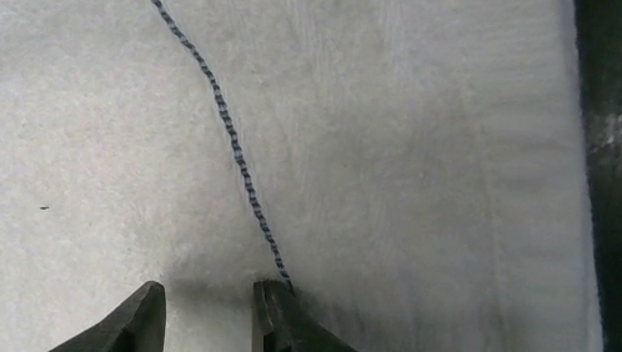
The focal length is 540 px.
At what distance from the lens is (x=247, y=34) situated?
4.95 inches

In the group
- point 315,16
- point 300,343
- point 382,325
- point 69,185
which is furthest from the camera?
point 69,185

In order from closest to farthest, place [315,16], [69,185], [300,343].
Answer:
[300,343] → [315,16] → [69,185]

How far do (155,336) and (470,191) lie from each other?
0.272 ft

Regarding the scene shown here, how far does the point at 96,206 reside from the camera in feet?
0.536

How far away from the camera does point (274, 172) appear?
0.448ft

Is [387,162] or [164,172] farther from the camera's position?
[164,172]

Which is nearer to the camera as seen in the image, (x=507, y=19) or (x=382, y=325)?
(x=507, y=19)

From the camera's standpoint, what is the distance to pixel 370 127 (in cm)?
12.3

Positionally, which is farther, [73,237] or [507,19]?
[73,237]

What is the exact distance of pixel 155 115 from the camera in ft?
0.472

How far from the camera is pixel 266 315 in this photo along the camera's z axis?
0.122 meters

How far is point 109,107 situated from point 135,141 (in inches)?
0.46

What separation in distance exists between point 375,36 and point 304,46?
0.052 ft

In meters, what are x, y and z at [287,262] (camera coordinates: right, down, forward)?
(-0.007, 0.023, 0.145)

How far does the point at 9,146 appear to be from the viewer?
0.168 meters

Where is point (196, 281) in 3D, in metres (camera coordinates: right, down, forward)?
(-0.035, 0.032, 0.161)

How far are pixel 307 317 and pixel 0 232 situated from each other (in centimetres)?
13.8

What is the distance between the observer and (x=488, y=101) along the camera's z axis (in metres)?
0.113

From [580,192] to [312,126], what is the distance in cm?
5.6

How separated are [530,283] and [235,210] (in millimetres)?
73

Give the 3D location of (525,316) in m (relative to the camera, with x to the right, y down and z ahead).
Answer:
(0.048, 0.032, 0.127)

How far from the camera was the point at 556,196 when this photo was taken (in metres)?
0.116
